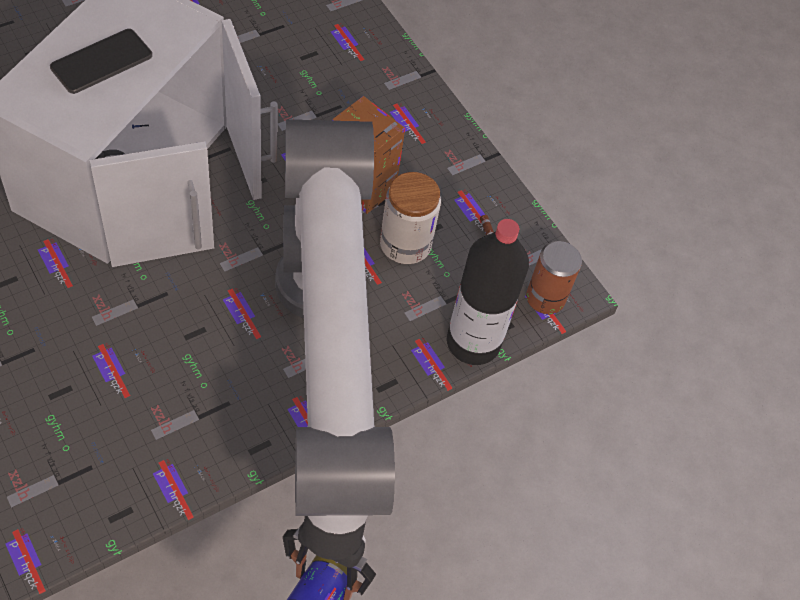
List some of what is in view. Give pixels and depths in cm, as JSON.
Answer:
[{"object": "can", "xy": [553, 277], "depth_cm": 177.0}, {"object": "jar", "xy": [410, 217], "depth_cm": 178.0}]

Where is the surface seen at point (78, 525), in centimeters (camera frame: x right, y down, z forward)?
(-45.0, 31.6, 160.4)

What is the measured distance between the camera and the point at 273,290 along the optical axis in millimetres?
1838

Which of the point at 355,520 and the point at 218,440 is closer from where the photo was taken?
the point at 355,520

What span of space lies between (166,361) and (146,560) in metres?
0.726

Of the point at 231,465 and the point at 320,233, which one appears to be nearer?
the point at 320,233

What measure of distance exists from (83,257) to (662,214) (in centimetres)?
159.9

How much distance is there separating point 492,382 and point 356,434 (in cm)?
131.7

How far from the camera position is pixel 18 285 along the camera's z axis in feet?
5.897

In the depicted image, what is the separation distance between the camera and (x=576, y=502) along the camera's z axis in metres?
2.473

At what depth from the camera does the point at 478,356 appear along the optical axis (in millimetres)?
1778

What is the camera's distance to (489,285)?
1.608 meters

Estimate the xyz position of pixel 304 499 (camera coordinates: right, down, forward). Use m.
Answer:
(-0.107, 0.224, 1.288)

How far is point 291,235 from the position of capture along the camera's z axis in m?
1.684

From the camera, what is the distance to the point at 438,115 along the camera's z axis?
2.066 m

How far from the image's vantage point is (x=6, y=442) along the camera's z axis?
165.9cm

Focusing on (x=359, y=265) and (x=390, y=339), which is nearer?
(x=359, y=265)

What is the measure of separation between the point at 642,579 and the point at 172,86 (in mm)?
1375
